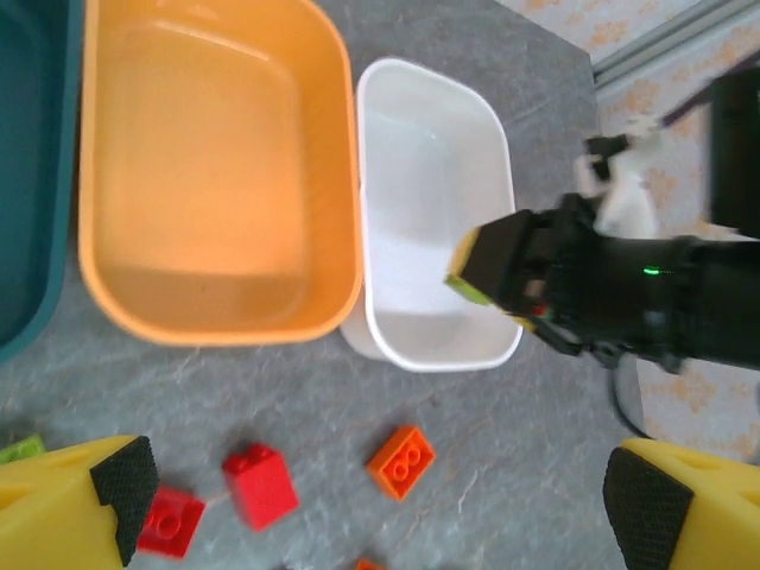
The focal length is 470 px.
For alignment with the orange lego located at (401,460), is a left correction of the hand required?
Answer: No
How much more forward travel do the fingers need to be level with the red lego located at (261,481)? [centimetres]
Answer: 13.7
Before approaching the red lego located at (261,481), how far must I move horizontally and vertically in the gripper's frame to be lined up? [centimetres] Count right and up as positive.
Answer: [-7.3, -16.3]
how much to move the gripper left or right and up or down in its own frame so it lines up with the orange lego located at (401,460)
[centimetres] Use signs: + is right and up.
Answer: [1.7, -20.7]
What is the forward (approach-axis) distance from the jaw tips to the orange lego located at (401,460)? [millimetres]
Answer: 198
